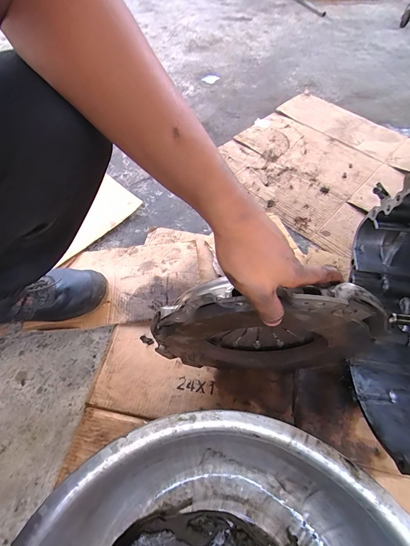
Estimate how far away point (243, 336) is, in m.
0.354
